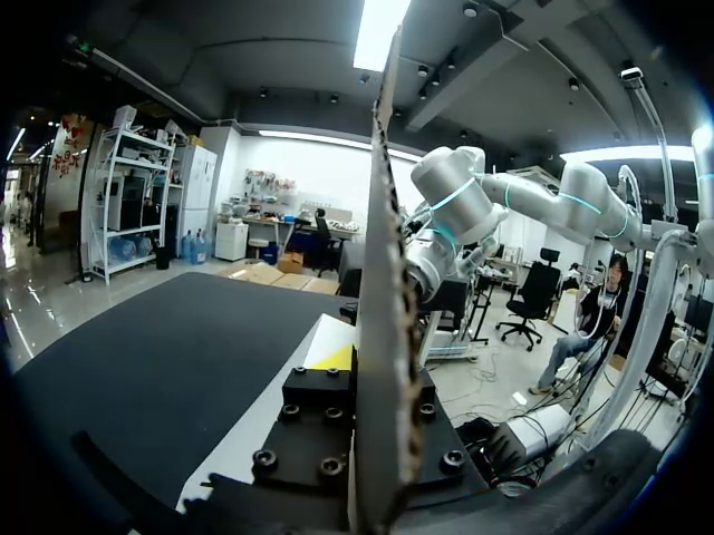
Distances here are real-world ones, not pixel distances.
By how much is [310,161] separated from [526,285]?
458.2 centimetres

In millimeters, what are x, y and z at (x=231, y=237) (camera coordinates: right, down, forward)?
(-2097, -382, 3458)

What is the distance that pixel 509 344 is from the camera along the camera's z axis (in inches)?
86.15

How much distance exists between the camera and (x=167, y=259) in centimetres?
256.6

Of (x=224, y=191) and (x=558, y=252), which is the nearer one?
(x=558, y=252)

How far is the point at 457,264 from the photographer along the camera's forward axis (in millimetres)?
1859

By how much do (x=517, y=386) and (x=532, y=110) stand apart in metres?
3.79

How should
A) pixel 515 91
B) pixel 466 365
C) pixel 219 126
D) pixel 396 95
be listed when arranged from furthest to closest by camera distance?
pixel 219 126, pixel 396 95, pixel 515 91, pixel 466 365

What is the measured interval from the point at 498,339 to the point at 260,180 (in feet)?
16.90

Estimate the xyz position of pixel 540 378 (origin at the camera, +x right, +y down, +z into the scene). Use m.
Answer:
(1.553, 1.007, 1.381)

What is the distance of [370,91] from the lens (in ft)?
11.13

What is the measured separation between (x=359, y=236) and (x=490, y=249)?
3142 mm

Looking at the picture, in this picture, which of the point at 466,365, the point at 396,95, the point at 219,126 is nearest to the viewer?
the point at 466,365

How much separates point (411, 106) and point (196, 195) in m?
4.22

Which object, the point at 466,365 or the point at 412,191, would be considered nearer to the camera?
the point at 466,365

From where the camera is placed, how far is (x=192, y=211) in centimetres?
326.2

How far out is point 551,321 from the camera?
305.7 centimetres

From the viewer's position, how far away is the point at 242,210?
4.19 m

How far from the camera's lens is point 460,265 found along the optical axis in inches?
72.25

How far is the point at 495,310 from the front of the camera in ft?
11.36

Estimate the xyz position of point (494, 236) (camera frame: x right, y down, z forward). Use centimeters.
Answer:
(100.8, -18.2, 154.4)

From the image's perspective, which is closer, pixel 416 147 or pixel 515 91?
pixel 515 91

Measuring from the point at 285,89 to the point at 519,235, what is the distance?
22.255ft
